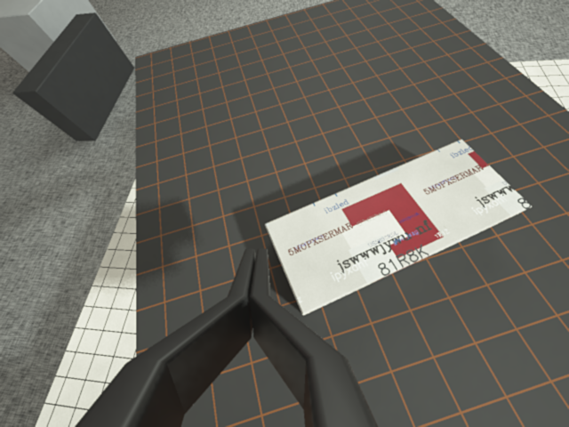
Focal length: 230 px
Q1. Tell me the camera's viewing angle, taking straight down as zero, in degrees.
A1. 25

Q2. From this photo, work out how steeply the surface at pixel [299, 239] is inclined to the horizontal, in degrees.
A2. 0

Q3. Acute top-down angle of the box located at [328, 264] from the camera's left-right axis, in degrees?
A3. 23

